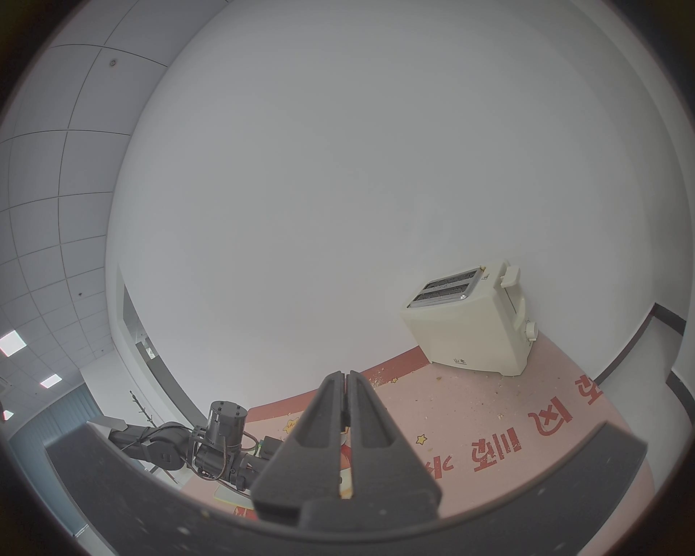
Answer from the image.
Relative to the spot at (495,398), the spot at (204,148) is further back by 29.3 centimetres.
Relative to the spot at (454,315), the spot at (270,278) is further back by 28.6 centimetres.
Relative to the spot at (344,385), the spot at (302,131) is further back by 33.6 centimetres.
From the lens, the spot at (370,255) is about 46.0 centimetres away.
Taking depth into account, the spot at (495,398) and the spot at (302,131) are 70.8 centimetres apart.
